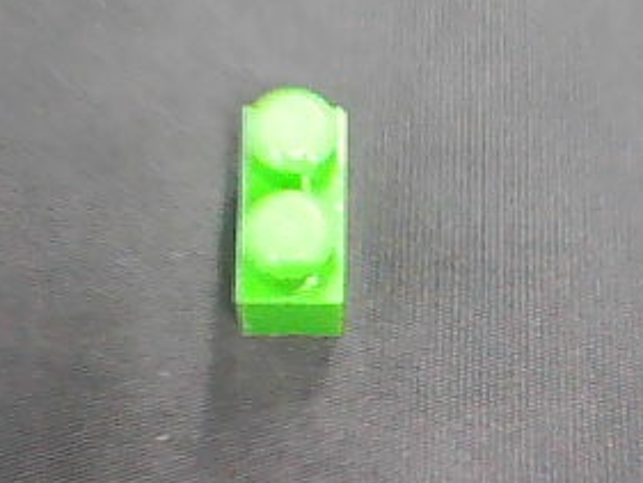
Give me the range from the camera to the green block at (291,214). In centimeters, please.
31.6 centimeters
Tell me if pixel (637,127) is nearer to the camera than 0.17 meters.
nope
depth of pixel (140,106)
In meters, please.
0.374 meters
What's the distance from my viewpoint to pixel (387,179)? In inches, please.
14.2 inches
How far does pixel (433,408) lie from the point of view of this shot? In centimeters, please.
33.3 centimeters
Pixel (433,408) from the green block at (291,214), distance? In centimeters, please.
7.3 centimeters
